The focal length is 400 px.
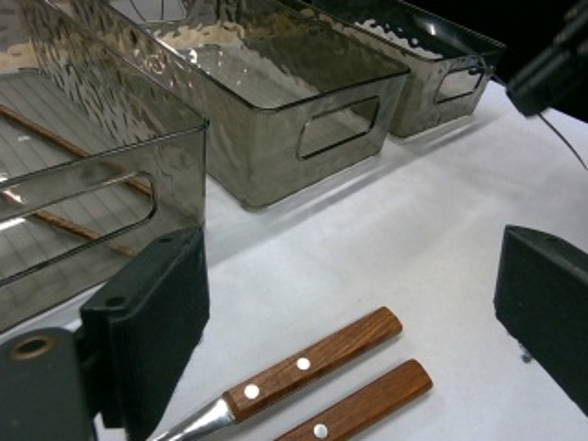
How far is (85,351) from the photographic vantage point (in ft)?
0.215

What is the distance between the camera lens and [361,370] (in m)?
0.195

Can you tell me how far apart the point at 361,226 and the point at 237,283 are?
0.318ft

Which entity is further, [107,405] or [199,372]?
[199,372]

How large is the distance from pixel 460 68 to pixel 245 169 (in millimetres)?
238

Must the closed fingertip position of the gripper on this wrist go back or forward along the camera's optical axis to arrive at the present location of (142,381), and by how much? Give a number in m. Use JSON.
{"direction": "back", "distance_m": 0.044}

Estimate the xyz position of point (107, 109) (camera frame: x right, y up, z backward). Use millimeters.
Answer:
(-130, 78, -286)

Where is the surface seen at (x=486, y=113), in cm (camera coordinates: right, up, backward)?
(22.6, 12.6, -45.2)

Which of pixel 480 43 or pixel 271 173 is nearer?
pixel 271 173

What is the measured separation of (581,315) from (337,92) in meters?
0.206

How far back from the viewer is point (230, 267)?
0.232 metres

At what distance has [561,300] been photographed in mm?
74

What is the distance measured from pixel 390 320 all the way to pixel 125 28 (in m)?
0.270

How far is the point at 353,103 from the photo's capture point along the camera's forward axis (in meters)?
0.271

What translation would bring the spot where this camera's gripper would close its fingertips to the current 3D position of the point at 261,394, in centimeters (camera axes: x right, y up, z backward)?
(-3.1, -6.7, -5.8)

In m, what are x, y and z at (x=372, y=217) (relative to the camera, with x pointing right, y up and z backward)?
(0.057, 0.002, -0.283)

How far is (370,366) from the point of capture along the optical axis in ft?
0.645

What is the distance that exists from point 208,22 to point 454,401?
1.462ft

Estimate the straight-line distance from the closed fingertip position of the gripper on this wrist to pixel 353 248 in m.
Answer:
0.147

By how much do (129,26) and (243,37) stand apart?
0.610 ft

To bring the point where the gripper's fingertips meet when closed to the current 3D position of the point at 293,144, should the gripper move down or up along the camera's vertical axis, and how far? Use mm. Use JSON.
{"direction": "up", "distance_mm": 54}

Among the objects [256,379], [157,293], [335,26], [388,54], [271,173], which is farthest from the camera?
[335,26]

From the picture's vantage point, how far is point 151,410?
0.070m

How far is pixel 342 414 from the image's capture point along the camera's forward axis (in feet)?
0.556

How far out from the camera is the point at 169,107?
0.221 metres

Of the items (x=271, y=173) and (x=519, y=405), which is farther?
(x=271, y=173)

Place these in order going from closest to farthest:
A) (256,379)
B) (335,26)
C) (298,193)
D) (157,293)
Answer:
(157,293) → (256,379) → (298,193) → (335,26)
